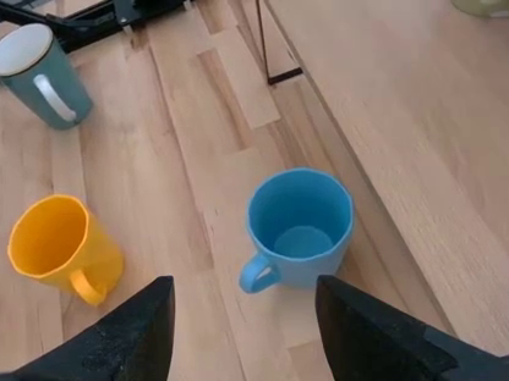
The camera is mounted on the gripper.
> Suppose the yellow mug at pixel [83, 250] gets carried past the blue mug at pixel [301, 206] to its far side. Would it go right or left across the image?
right
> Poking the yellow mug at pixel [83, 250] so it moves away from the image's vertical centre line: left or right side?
right
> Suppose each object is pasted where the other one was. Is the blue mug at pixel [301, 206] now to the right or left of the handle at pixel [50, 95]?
left
